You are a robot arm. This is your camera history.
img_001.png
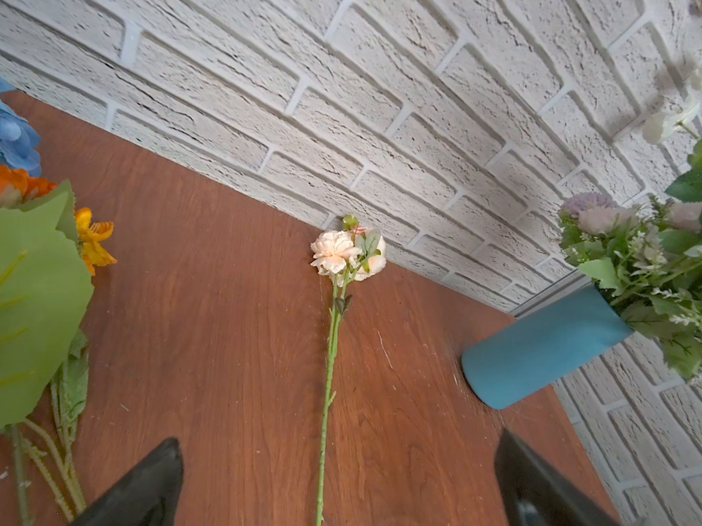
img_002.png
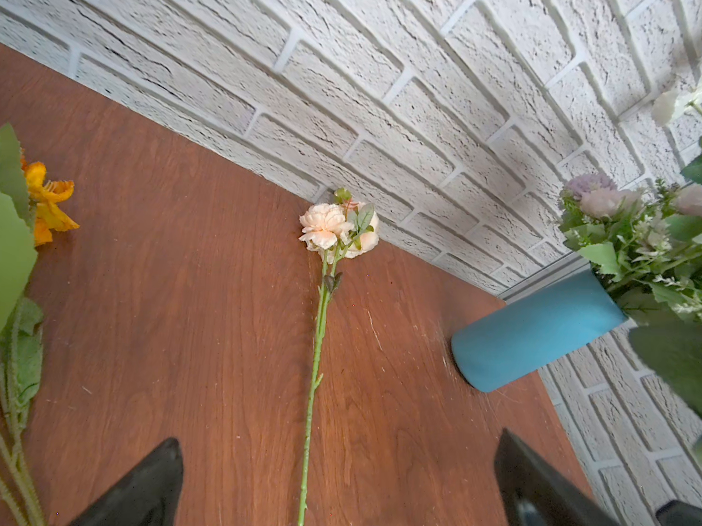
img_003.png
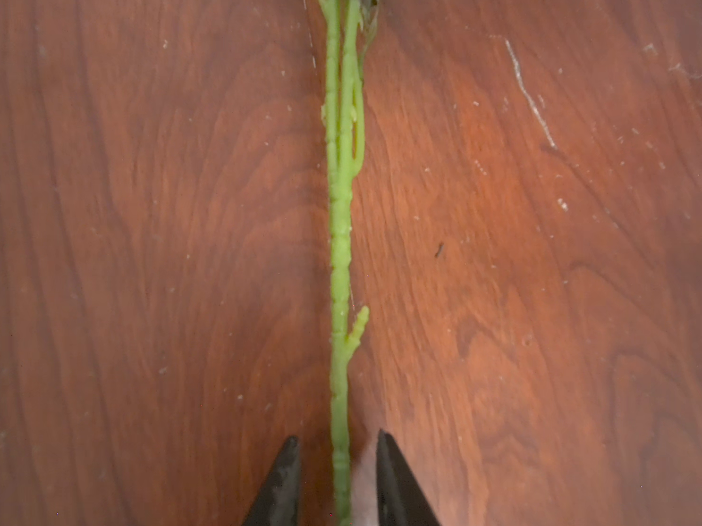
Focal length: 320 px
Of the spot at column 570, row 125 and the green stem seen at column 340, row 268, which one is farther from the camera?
spot at column 570, row 125
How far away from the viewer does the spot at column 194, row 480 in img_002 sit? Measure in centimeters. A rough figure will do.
21
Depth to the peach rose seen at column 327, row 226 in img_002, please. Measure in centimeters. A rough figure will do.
40
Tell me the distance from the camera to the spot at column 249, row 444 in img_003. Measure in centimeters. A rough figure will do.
9
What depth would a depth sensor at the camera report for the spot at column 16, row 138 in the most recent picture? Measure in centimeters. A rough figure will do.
9
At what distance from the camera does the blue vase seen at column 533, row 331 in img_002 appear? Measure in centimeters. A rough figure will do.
44
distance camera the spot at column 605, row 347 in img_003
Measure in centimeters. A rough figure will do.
14
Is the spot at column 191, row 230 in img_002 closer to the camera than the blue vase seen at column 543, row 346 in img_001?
yes
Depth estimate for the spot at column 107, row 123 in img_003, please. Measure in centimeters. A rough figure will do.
10
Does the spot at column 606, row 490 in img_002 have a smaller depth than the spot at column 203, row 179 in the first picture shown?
no
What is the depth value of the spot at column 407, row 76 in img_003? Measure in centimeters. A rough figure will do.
13
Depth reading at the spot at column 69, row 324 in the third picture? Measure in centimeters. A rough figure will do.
9
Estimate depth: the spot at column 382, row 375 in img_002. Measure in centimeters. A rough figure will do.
39
